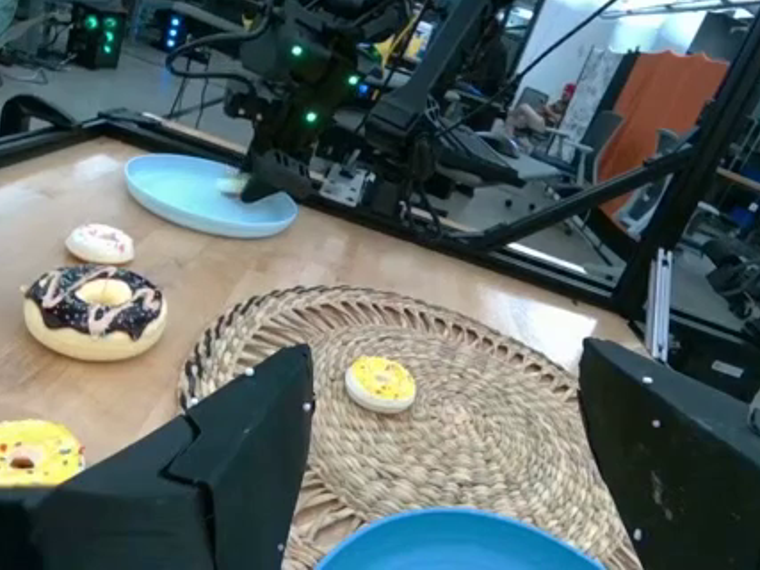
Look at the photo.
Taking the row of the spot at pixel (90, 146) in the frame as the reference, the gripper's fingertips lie below it.
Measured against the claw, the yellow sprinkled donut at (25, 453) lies left.
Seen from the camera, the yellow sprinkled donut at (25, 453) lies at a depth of 25.6 cm.
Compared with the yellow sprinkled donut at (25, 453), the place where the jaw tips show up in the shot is higher.
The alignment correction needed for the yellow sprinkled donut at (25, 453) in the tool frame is 17.4 cm left and 11.5 cm down.
